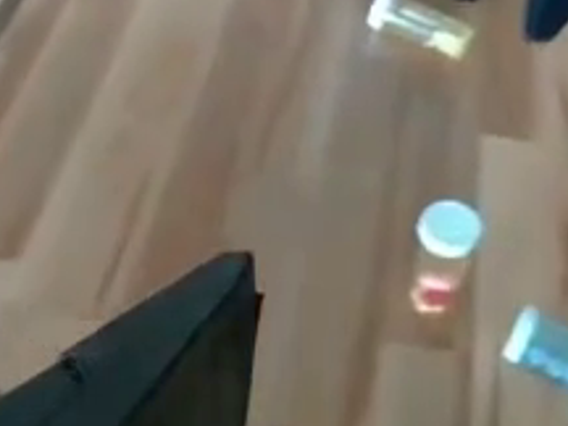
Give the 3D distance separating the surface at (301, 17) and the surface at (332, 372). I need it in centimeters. Approx. 25.0 centimeters.
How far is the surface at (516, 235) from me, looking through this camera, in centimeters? Approx. 44.1 centimeters.
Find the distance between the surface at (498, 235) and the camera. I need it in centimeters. Approx. 44.1 centimeters.
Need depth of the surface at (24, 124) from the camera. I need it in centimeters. Approx. 48.5 centimeters.
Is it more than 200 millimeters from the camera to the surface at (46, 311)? Yes.
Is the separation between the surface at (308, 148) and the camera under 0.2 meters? No.
